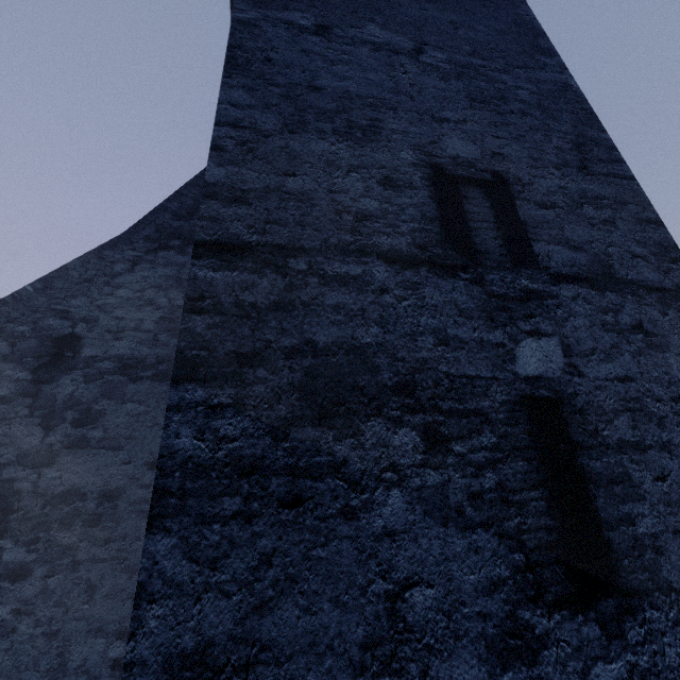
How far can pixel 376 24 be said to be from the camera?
3105 mm

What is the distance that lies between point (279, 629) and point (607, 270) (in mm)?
2684

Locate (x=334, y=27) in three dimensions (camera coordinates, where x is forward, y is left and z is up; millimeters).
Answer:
(2932, 50, 2698)

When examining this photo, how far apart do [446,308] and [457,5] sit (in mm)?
3953

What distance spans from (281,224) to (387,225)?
628 mm

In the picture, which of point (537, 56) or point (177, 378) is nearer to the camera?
point (177, 378)

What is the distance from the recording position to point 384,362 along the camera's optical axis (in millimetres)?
1629

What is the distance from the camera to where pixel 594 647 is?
50.7 inches

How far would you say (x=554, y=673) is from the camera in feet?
4.02

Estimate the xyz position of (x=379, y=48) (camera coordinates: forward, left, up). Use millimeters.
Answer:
(2932, -344, 2515)

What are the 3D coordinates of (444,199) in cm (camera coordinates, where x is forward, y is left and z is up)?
(224, -69, 93)

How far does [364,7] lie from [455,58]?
99 cm

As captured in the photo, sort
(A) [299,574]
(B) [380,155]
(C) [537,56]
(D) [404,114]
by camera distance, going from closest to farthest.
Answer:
(A) [299,574]
(B) [380,155]
(D) [404,114]
(C) [537,56]

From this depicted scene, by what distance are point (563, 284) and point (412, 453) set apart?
4.96ft

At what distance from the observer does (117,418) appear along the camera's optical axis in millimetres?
3572

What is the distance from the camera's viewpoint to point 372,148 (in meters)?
2.32

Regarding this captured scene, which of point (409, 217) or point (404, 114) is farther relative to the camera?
point (404, 114)

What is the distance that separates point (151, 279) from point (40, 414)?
1.87m

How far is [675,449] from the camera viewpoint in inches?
68.9

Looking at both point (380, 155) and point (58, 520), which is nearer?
point (380, 155)

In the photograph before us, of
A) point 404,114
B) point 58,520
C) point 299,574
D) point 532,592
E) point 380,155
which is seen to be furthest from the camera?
point 58,520

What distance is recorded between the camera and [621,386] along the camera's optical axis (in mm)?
1859

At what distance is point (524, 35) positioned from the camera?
3689 millimetres
